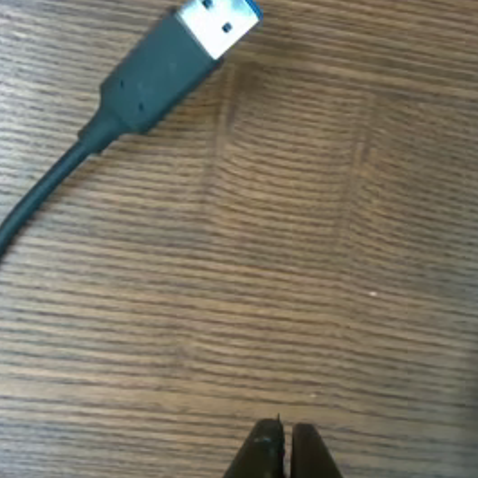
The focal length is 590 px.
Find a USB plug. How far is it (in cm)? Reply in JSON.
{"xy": [174, 56], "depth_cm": 12.4}
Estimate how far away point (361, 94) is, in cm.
15.2
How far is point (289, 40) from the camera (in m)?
0.148
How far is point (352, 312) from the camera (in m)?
0.161
